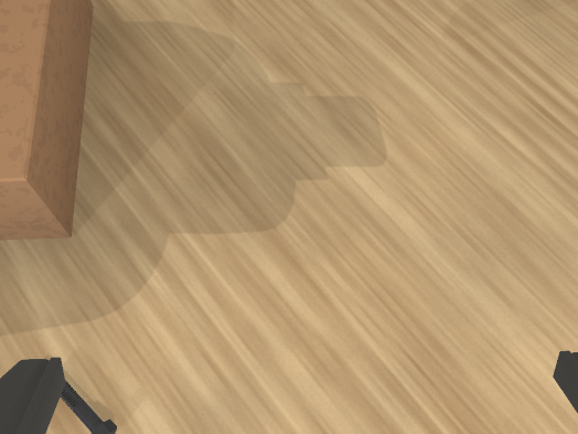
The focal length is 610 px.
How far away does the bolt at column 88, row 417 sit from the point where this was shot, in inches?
7.4 in
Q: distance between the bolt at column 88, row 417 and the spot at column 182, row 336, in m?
0.040 m
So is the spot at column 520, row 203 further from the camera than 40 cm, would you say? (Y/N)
N
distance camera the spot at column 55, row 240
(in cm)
22.1 cm
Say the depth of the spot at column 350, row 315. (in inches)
8.4 in
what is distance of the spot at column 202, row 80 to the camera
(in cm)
25.2 cm
